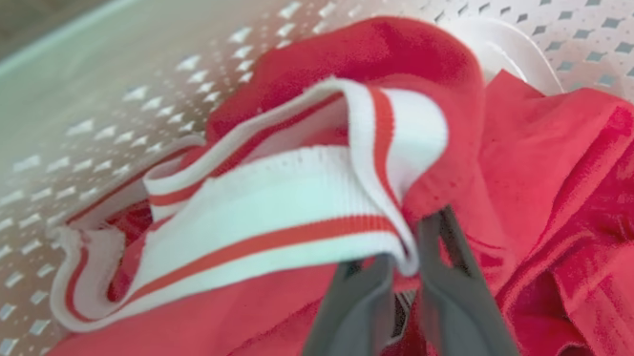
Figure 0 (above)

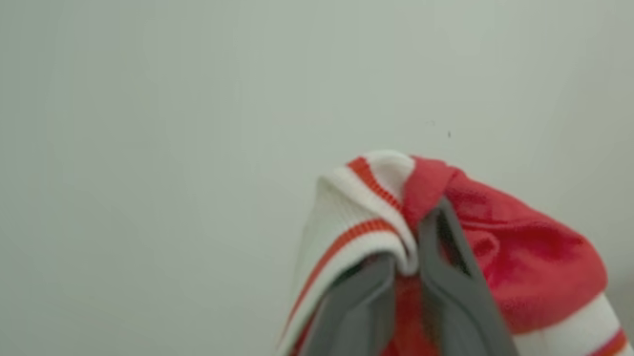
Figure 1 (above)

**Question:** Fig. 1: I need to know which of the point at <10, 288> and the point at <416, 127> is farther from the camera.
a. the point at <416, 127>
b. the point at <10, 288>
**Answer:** a

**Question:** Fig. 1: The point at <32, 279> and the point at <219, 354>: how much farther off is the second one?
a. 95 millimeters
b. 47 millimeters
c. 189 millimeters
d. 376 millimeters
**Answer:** a

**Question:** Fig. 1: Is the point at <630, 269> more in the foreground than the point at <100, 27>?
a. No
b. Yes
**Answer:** a

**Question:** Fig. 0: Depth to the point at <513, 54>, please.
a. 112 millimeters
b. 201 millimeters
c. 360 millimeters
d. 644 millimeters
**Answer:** b

